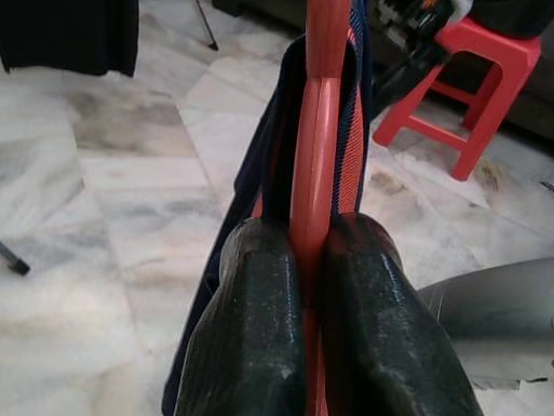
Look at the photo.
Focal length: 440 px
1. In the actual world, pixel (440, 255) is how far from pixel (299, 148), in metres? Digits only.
1.207
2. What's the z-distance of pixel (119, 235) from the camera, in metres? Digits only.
1.008
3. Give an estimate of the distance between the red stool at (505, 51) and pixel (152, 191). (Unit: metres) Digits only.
0.972
